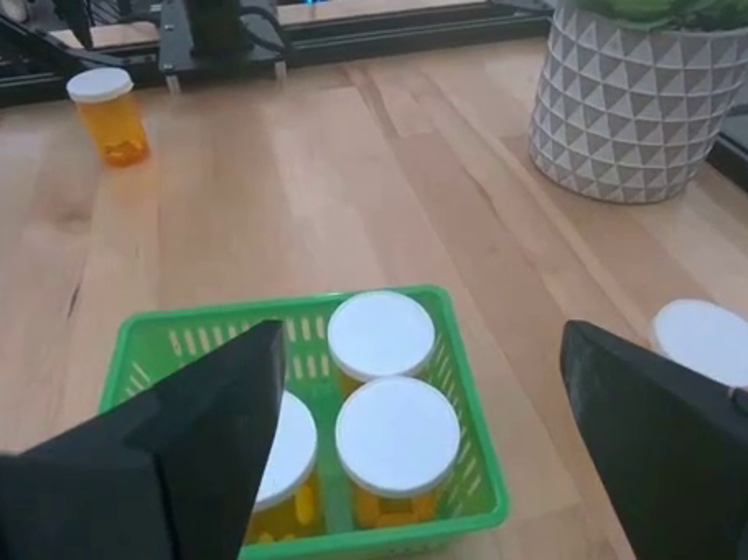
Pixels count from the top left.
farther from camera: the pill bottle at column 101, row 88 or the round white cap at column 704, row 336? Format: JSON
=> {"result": "pill bottle"}
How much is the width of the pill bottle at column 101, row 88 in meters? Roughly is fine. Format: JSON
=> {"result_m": 0.04}
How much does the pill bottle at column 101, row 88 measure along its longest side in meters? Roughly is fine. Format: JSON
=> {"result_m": 0.08}
